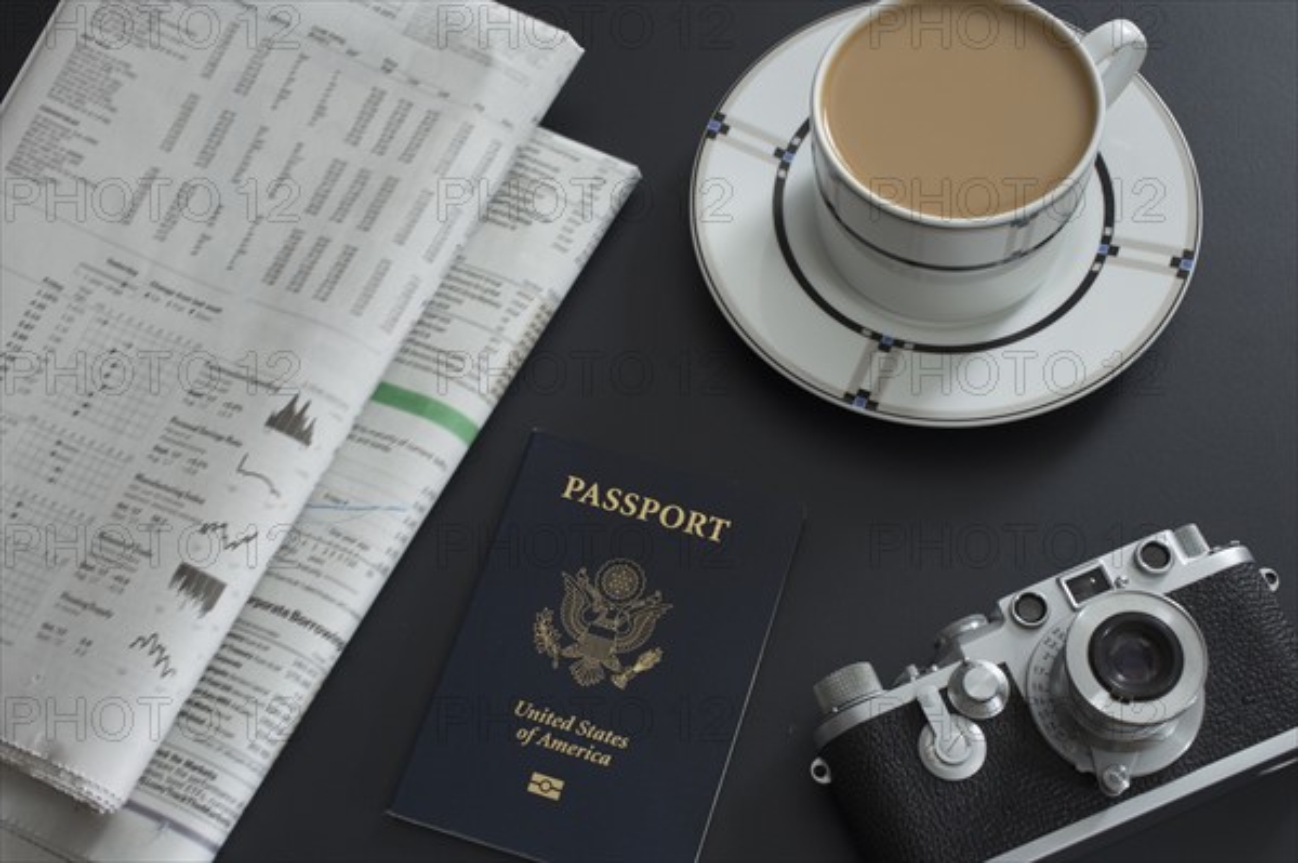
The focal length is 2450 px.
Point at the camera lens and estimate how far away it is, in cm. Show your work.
Location: (1136, 656)
Opposite edges: (1091, 636), (1180, 680)
Size in the image = sqrt((1180 - 1091)^2 + (680 - 636)^2) = 99 px
Real size: about 2.7 cm
Depth = focal length * real size / size in the image = 2450 * 2.7 / 99 = 66.8 cm
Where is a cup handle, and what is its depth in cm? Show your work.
Location: (1117, 55)
Opposite edges: (1113, 102), (1117, 20)
Size in the image = sqrt((1117 - 1113)^2 + (102 - 20)^2) = 82 px
Real size: about 2.4 cm
Depth = focal length * real size / size in the image = 2450 * 2.4 / 82 = 71.7 cm
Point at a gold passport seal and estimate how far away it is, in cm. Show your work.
Location: (602, 623)
Opposite edges: (554, 667), (647, 582)
Size in the image = sqrt((647 - 554)^2 + (667 - 582)^2) = 126 px
Real size: about 3.8 cm
Depth = focal length * real size / size in the image = 2450 * 3.8 / 126 = 73.9 cm
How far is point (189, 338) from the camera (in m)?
0.758
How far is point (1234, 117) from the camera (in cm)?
79.1
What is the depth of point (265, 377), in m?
0.749
